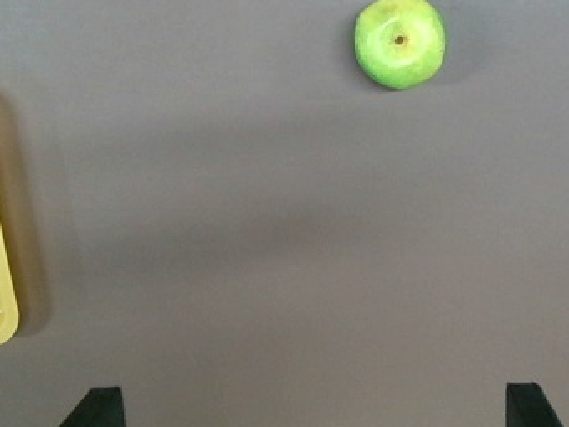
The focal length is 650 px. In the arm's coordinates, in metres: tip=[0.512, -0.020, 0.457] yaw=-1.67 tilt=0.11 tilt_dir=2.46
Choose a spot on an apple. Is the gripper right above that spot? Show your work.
Apple: pixel (400, 37)
Where the gripper would land: (372, 123)
Error right in the picture ≈ 0.025 m
Error up in the picture ≈ 0.081 m
Picture right, in the arm's axes = (cos(yaw), sin(yaw)) = (cos(-1.67), sin(-1.67)) = (-0.099, -0.995)
Picture up, in the arm's axes = (-sin(yaw), cos(yaw)) = (0.995, -0.099)
Move = error right × picture right + error up × picture up = 0.025 × (-0.099, -0.995) + 0.081 × (0.995, -0.099) = (0.078, -0.033) m
Target = tip + move = (0.512, -0.020) + (0.078, -0.033) = (0.590, -0.053) m
Distance to move = √(0.078² + (-0.033)²) = 0.085 m
Lined up (within 0.02 m)? 0.085 ≥ 0.02, so no
